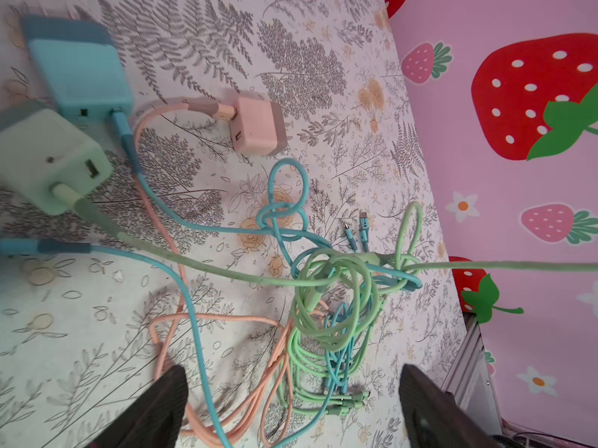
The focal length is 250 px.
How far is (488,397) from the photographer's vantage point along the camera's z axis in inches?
20.98

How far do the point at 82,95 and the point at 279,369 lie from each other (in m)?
0.238

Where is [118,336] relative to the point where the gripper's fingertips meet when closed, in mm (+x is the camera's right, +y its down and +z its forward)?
(-115, 14, 64)

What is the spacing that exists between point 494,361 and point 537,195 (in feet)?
1.155

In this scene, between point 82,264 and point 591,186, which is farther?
point 591,186

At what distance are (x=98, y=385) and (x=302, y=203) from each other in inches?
7.08

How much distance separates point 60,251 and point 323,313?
22.2 cm

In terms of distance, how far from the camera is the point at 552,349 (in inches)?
18.51

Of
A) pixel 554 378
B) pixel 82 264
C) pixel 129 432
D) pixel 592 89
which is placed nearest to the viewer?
pixel 129 432

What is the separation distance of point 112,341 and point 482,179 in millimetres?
583

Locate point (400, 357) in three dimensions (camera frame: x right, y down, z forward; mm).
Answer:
(146, 180, 356)

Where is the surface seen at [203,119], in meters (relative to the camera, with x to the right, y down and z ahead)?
(-0.081, -0.082, 0.213)

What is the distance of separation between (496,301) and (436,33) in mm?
500

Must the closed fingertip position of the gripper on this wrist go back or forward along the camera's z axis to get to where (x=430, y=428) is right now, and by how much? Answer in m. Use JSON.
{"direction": "back", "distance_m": 0.024}

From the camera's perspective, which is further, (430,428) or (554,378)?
(554,378)

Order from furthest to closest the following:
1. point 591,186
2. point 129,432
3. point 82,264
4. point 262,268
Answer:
point 591,186, point 262,268, point 82,264, point 129,432

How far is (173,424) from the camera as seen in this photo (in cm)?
6.6

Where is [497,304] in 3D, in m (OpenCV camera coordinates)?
(0.409, 0.156, 0.514)

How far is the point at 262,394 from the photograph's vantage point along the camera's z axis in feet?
0.661

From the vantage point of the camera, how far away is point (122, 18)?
0.609 ft

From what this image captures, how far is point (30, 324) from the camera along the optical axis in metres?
0.134

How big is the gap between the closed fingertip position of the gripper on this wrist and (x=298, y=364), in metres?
0.157

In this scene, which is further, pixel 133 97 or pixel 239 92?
pixel 239 92

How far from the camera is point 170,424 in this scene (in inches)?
2.51

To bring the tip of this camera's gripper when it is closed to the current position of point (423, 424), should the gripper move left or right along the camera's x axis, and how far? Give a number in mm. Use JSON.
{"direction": "right", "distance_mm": 39}

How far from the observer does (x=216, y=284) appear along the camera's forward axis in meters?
0.202

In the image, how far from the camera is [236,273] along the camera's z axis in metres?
0.174
